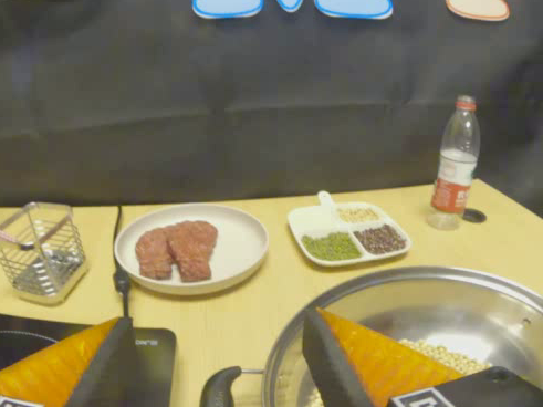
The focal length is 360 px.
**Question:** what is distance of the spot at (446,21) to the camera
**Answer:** I'd say 588 mm.

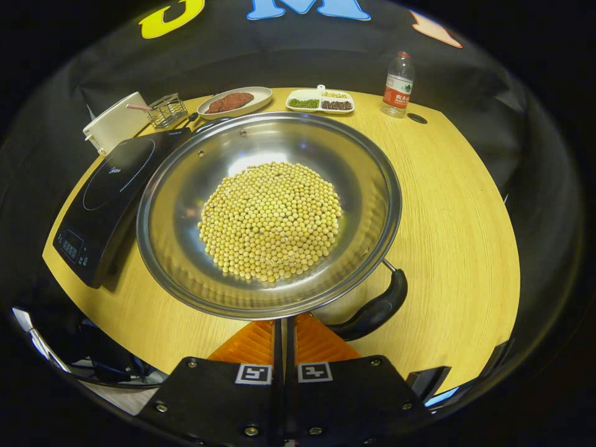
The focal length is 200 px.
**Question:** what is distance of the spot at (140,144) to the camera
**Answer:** I'd say 293 mm.

